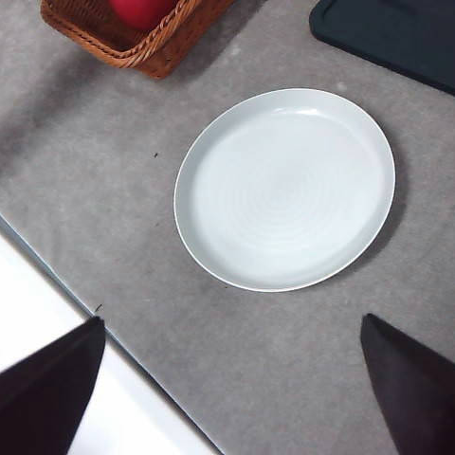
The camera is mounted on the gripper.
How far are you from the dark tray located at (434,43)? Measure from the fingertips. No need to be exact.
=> About 352 millimetres.
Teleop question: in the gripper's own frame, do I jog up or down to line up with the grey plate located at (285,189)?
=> It's down.
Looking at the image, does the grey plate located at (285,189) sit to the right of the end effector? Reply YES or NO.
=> YES
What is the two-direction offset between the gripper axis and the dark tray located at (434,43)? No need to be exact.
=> It's 172 millimetres to the right and 85 millimetres up in the gripper's frame.
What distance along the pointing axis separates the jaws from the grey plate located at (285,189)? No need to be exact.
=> Roughly 248 millimetres ahead of the tips.
